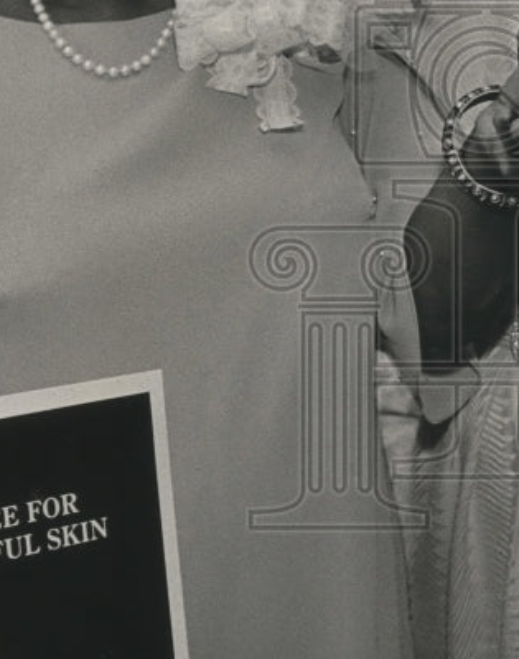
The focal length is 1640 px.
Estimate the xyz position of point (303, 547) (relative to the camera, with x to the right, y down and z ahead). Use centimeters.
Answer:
(4, 19, 143)

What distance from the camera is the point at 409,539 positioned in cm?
145

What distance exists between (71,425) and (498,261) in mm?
484

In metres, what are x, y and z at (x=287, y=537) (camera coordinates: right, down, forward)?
(0.02, 0.18, 1.43)

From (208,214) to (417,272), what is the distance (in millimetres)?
186

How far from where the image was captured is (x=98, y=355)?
1356mm

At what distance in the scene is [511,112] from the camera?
1341 millimetres

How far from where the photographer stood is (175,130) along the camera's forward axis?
1.36 metres

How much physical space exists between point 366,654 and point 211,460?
9.1 inches

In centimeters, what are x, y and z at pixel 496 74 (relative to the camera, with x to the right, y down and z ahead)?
(20, -21, 137)

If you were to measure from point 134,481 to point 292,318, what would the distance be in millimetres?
367

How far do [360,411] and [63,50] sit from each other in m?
0.40

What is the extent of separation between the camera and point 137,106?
53.9 inches

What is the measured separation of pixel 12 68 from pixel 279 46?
222mm

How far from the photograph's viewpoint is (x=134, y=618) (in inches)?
41.2

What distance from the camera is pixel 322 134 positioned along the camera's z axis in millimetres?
1380

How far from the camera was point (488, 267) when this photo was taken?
1378 mm

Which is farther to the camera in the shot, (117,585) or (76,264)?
(76,264)

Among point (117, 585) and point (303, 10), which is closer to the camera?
point (117, 585)

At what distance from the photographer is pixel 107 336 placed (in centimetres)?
135
